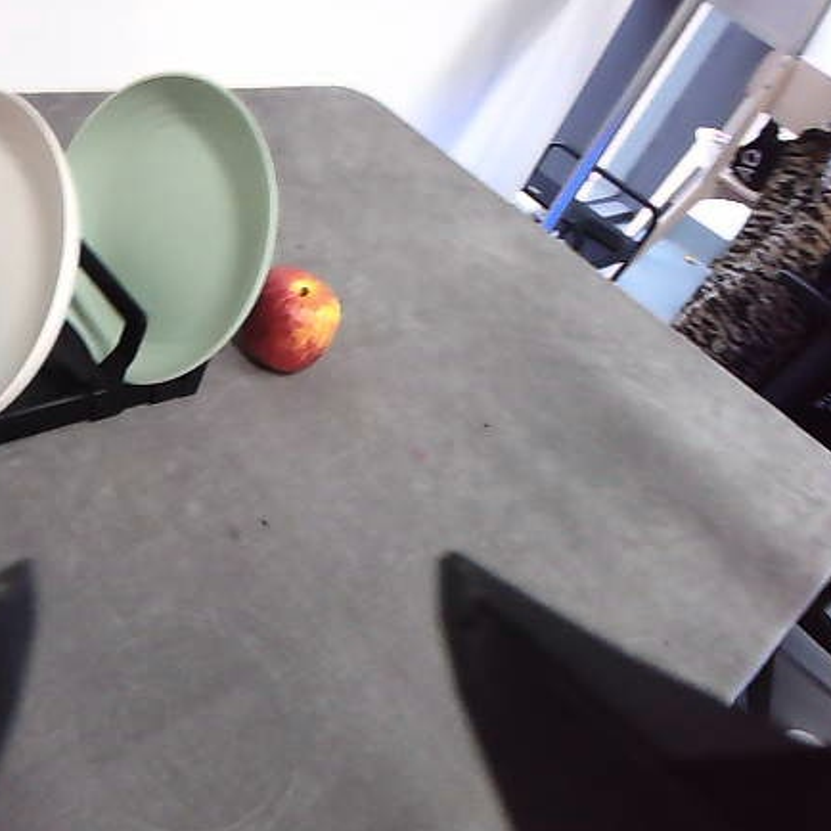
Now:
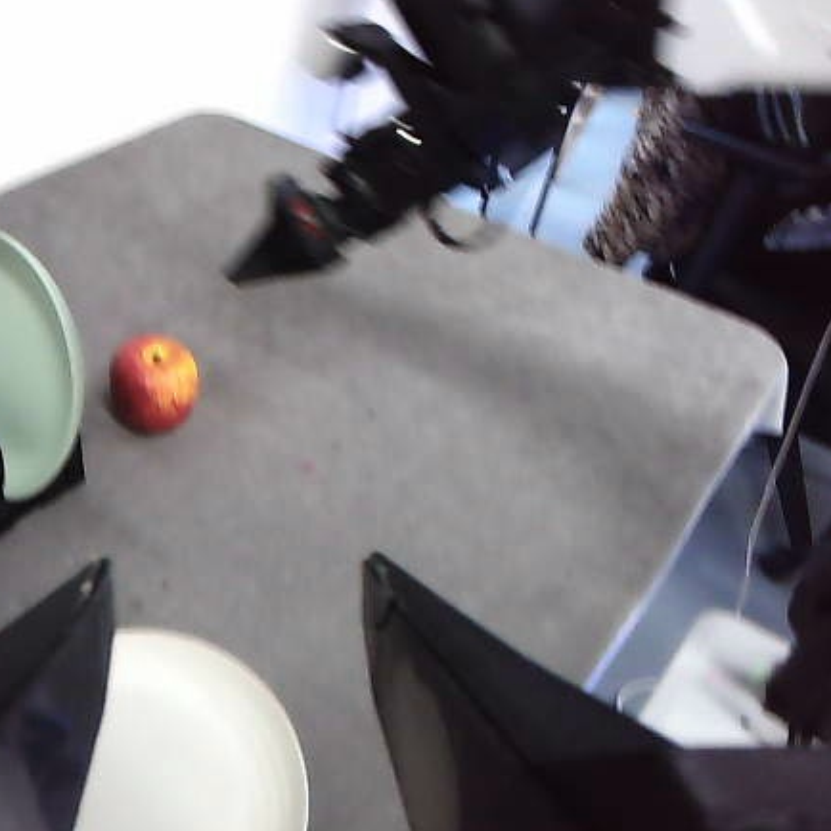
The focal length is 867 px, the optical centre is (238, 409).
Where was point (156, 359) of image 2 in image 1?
[304, 293]
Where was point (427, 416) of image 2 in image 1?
[542, 447]
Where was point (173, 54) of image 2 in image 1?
[350, 21]
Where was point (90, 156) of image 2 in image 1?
[240, 90]
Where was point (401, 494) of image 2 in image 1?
[509, 513]
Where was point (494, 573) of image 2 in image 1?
[595, 620]
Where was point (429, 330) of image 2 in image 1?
[550, 366]
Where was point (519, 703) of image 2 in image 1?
on the gripper
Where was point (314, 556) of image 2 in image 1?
[419, 544]
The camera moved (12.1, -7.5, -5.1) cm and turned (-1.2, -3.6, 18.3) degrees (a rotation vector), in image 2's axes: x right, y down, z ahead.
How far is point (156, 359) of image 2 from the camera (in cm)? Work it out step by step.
Same point in image 1: (304, 293)
Lens distortion: small
With the camera's turn undone = (304, 293) rotated by (1.2, 3.6, -18.3) degrees = (315, 250)
Shift in x = 315 − 156 = 159 px
Pixels from centre = 315 − 238 = 77 px
Depth = (focal length × move right − pixels from centre × move ahead) ÷ shift = (867 × 12.1 − 77 × (-5.1)) ÷ 159 = (10490.7 − (-392.7)) ÷ 159 = 10883.4 ÷ 159 = 68.4 cm
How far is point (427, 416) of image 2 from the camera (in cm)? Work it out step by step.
Same point in image 1: (542, 447)
Lens distortion: small
With the camera's turn undone = (542, 447) rotated by (1.2, 3.6, -18.3) degrees = (597, 321)
Shift in x = 597 − 427 = 170 px
Pixels from centre = 597 − 238 = 359 px
Depth = (focal length × move right − pixels from centre × move ahead) ÷ shift = (867 × 12.1 − 359 × (-5.1)) ÷ 170 = (10490.7 − (-1830.9)) ÷ 170 = 12321.6 ÷ 170 = 72.5 cm
